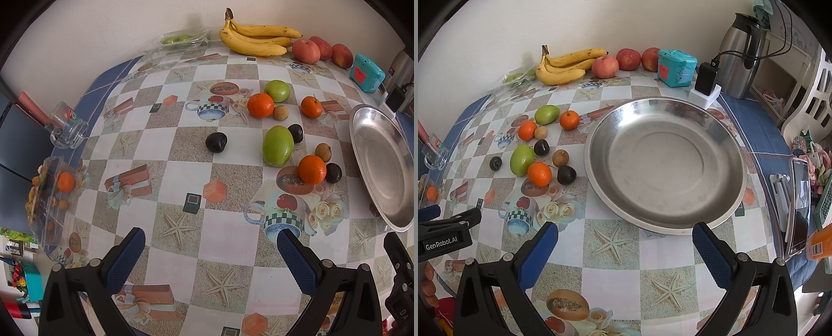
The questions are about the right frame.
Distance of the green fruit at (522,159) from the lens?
About 8.0 inches

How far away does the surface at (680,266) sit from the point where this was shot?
About 6.2 inches

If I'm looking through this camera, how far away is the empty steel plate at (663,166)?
About 8.9 inches

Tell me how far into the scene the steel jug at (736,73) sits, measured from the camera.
About 11.2 inches

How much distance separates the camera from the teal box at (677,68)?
About 11.1 inches

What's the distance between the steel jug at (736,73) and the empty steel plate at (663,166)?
About 14.8 inches

